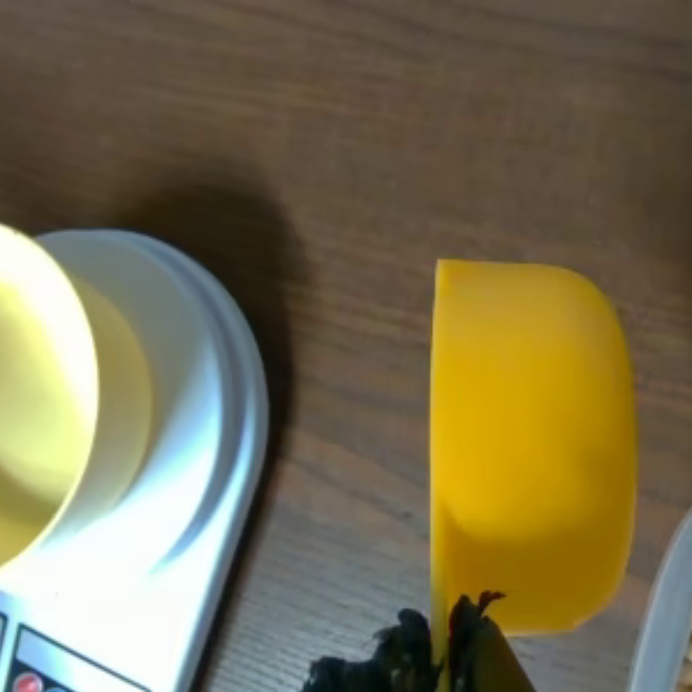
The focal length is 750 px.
Question: Figure out the length of the yellow scoop at x=531, y=366. [meters] A rough figure will do. Return JSON.
Answer: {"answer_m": 0.06}

Question: How broad is the yellow scoop at x=531, y=366 in meters? A rough figure will do. Return JSON.
Answer: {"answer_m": 0.03}

Question: Please tell me whether the white scale at x=38, y=660 or the yellow scoop at x=531, y=366 is farther from the camera. Return JSON.
Answer: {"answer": "white scale"}

